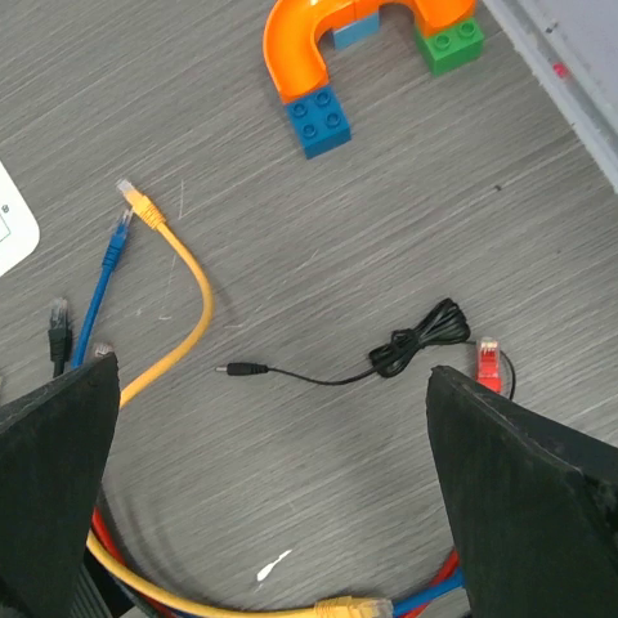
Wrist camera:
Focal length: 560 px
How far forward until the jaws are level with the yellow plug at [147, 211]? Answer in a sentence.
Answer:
Along the gripper's pointing direction, the yellow plug at [147, 211] lies ahead of the fingertips by 20.6 cm.
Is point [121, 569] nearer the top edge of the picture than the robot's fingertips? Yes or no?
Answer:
No.
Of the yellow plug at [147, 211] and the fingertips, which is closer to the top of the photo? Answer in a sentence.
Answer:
The yellow plug at [147, 211] is nearer the top of the photo than the fingertips.
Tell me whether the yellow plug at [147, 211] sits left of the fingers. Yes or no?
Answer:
yes
